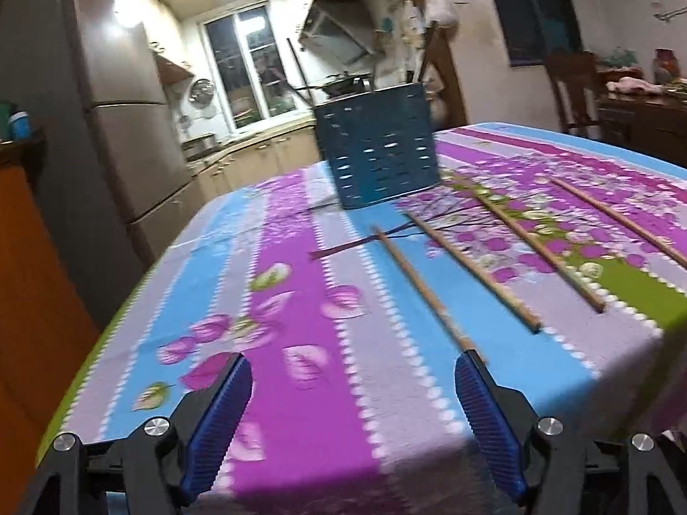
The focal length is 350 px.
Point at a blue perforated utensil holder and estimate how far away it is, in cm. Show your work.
Position in the image: (376, 142)
Endpoints: (325, 159), (432, 131)
Span in pixels = √((432 - 325)² + (159 - 131)²) = 111 px
True span ≈ 14.5 cm
Depth = focal length · true span / span in pixels = 350 · 14.5 / 111 = 45.7 cm
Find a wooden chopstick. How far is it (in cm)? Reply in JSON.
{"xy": [500, 291], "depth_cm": 22.3}
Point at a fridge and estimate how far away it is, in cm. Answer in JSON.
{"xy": [130, 178], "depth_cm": 82.9}
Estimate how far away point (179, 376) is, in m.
0.235
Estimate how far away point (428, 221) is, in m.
0.360
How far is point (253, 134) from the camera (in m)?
3.160
